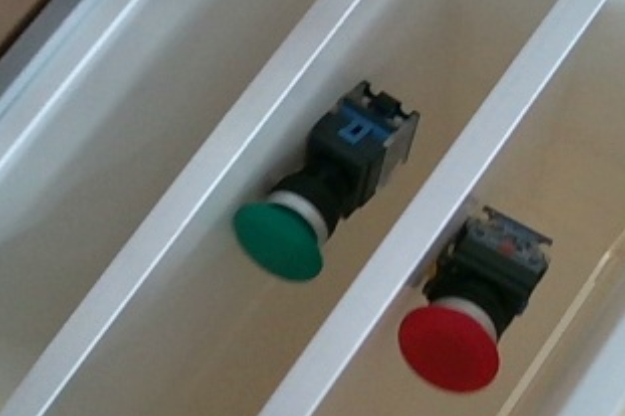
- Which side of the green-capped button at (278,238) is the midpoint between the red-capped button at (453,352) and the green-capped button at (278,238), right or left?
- right
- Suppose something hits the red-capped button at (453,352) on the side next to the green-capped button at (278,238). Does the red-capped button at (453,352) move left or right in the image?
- right
